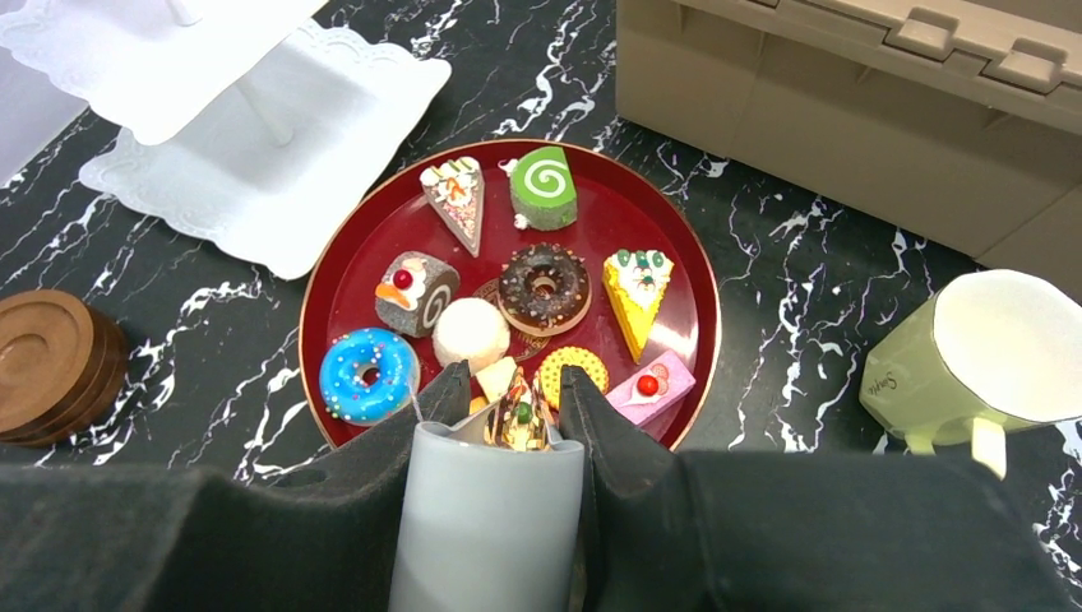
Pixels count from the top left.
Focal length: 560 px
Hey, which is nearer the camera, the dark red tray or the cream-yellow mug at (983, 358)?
The cream-yellow mug

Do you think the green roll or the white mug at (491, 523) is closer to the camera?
The white mug

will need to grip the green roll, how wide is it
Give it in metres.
0.049 m

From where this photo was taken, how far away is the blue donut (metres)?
0.392 m

